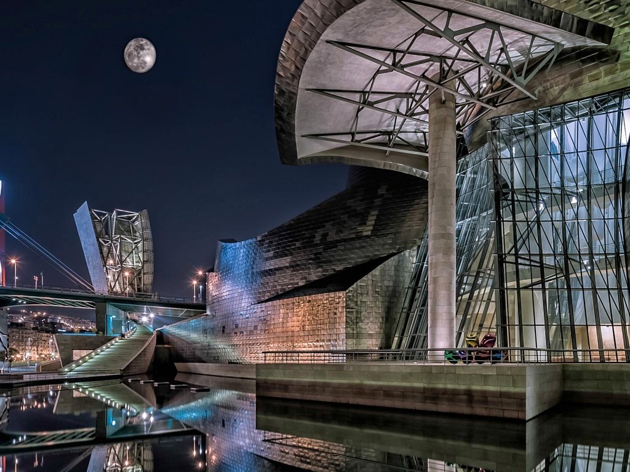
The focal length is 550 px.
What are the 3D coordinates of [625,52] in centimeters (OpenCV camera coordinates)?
(1192, -705, 2105)

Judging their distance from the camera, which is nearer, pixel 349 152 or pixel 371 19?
pixel 371 19

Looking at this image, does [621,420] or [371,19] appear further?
[371,19]

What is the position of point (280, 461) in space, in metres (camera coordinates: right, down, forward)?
(-0.58, 3.81, 9.27)

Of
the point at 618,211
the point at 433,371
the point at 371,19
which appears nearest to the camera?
the point at 433,371

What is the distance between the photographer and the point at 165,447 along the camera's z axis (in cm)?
1059

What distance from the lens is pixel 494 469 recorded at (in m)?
8.58

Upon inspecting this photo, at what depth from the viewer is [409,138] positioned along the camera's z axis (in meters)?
28.7

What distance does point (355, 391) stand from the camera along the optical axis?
16.9m

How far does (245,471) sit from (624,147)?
2041 centimetres

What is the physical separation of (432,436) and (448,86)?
13.7 metres

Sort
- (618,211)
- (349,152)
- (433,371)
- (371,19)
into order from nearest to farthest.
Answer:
(433,371) < (371,19) < (618,211) < (349,152)

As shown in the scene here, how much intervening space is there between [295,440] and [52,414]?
8.77m

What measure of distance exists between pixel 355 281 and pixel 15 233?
51.3 metres

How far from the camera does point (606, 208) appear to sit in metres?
21.6

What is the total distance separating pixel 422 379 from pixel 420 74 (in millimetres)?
13552

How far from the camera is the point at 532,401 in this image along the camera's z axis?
44.5 ft

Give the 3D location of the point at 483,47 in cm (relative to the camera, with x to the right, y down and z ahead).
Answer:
(656, -732, 2128)

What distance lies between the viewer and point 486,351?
54.4 ft

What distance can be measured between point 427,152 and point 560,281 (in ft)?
33.8

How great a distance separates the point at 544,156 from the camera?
76.9ft

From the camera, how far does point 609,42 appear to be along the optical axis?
2075 cm

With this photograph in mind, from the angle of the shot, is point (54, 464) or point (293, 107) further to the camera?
point (293, 107)
